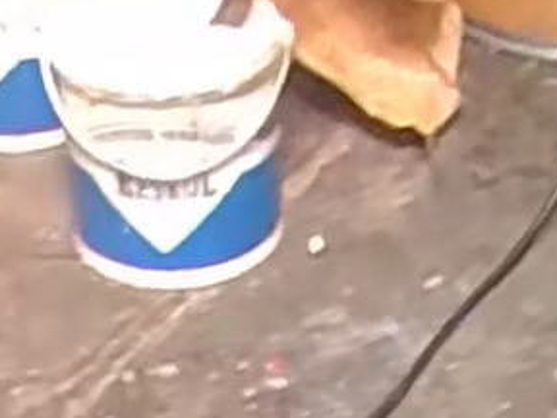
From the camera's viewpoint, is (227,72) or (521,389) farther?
(227,72)

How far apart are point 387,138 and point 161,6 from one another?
249mm

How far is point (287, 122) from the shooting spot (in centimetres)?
109.3

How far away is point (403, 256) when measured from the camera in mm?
994

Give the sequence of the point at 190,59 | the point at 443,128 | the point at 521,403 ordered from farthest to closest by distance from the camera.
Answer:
the point at 443,128, the point at 190,59, the point at 521,403

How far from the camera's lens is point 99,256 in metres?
1.006

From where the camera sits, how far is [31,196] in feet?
3.620

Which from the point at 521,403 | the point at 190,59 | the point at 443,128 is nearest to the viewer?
the point at 521,403

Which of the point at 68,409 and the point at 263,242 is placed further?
the point at 263,242

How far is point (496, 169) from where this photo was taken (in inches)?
41.76

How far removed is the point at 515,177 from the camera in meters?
1.056

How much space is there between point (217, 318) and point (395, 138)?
0.810 ft

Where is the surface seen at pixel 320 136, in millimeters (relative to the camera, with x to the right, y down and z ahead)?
(35, -60, 1099)

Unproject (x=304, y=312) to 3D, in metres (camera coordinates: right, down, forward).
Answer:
(0.019, 0.074, 0.955)

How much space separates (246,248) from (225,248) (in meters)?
0.017

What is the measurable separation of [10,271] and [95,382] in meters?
0.151

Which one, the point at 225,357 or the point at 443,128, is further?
the point at 443,128

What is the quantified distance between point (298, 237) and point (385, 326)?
0.366 ft

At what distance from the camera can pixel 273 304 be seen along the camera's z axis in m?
0.964

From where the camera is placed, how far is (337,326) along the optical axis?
950 mm

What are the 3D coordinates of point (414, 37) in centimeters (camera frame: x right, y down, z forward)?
(12.0, -15.0, 115.5)

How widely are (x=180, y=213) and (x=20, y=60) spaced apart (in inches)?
8.25

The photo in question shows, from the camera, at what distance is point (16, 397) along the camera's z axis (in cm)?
92.5
